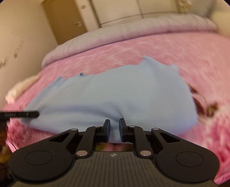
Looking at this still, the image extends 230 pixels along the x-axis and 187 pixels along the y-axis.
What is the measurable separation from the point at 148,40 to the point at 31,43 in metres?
2.092

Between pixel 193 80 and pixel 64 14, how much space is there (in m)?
2.573

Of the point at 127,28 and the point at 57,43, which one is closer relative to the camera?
the point at 127,28

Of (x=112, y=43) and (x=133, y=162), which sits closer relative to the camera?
(x=133, y=162)

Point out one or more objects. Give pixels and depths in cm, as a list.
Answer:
- brown door (64, 21): 170.7 cm

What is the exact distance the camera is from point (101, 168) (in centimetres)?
4.6

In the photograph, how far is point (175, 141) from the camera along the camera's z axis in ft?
0.232

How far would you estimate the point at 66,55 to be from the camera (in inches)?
36.94

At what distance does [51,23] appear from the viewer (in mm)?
1710

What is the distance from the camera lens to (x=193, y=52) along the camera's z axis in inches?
13.38

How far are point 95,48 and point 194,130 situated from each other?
2.942 feet

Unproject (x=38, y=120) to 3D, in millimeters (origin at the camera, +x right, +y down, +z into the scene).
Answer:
(-189, 54, 214)

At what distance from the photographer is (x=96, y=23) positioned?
5.622 ft

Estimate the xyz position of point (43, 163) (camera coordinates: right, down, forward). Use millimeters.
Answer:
(-39, 36, 42)

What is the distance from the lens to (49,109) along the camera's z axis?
0.227m

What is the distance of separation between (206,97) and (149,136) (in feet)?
0.566

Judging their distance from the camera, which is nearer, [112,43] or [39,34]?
[112,43]

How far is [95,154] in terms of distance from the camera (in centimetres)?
5.7
